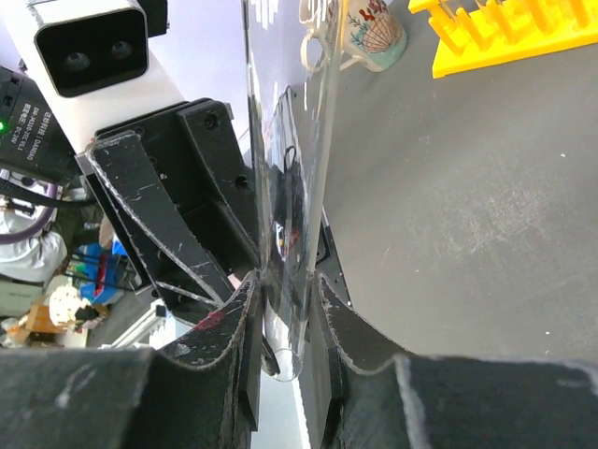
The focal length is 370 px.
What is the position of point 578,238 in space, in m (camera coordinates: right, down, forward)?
(0.249, 0.010, 0.321)

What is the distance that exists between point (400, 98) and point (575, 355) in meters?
0.38

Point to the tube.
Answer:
(290, 140)

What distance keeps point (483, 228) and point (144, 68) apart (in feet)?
1.16

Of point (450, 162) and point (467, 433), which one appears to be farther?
point (450, 162)

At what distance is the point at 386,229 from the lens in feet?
1.57

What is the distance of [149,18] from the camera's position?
159mm

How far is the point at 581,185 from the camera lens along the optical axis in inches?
13.04

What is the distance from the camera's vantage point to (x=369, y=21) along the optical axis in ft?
1.61

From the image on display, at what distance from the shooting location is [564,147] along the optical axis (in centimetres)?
35.0

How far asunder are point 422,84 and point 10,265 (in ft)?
10.21

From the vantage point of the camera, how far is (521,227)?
358 mm

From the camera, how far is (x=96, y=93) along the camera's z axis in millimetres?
160

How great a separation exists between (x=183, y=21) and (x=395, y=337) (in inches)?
23.74

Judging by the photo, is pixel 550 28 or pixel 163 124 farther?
pixel 550 28

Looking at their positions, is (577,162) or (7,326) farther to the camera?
(7,326)

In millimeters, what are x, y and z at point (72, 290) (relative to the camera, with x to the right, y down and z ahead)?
(-2050, 567, 3282)

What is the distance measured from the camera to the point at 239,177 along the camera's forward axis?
183 mm
